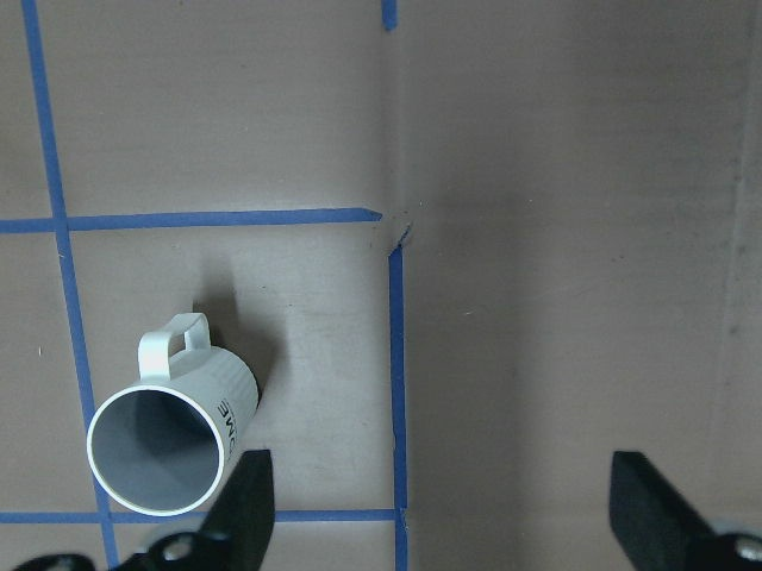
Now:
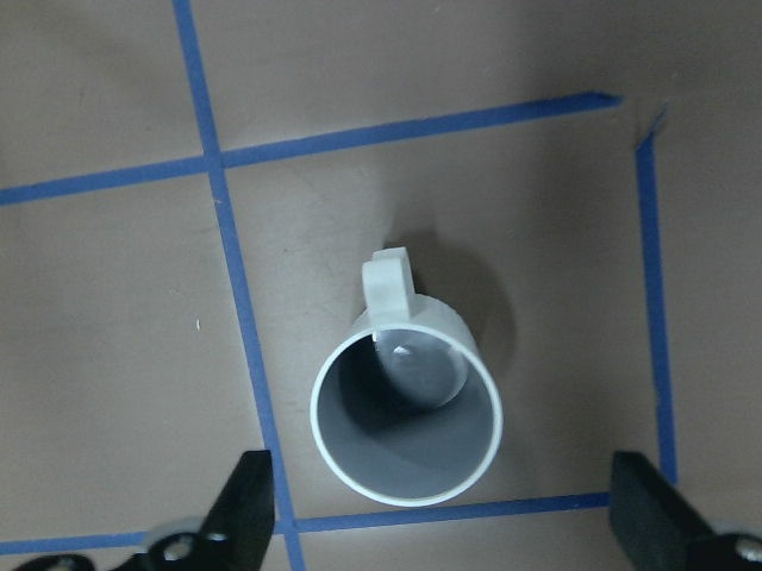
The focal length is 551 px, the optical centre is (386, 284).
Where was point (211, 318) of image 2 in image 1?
[51, 346]
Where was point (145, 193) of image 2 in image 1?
[3, 242]
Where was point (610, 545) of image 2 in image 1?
[358, 552]
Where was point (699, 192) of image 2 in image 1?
[435, 292]
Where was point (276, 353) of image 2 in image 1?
[102, 379]
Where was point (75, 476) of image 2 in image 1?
out of view
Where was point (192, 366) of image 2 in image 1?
[33, 382]
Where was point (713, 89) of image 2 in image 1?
[448, 218]
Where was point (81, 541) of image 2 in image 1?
out of view
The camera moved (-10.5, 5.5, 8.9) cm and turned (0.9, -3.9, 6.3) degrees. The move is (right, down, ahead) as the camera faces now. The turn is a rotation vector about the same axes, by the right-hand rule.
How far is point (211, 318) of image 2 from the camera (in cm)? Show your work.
In image 1: (51, 346)
Lens distortion: small
With the camera's turn undone = (51, 346) rotated by (-0.9, 3.9, -6.3) degrees = (108, 385)
Disparity in x = 108 − 211 = -103 px
Pixels from centre = 108 − 386 = -278 px
Depth = (focal length × move right − pixels from centre × move ahead) / disparity = (551 × (-10.5) − (-278) × 8.9) / (-103) = (-5785.5 − (-2474.2)) / (-103) = -3311.3 / (-103) = 32.1 cm
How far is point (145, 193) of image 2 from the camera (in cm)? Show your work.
In image 1: (3, 242)
Lens distortion: small
With the camera's turn undone = (3, 242) rotated by (-0.9, 3.9, -6.3) degrees = (55, 291)
Disparity in y = 291 − 193 = 98 px
Pixels from centre = 291 − 284 = 7 px
Depth = (focal length × move down − pixels from centre × move ahead) / disparity = (551 × 5.5 − 7 × 8.9) / 98 = (3030.5 − 62.3) / 98 = 2968.2 / 98 = 30.3 cm
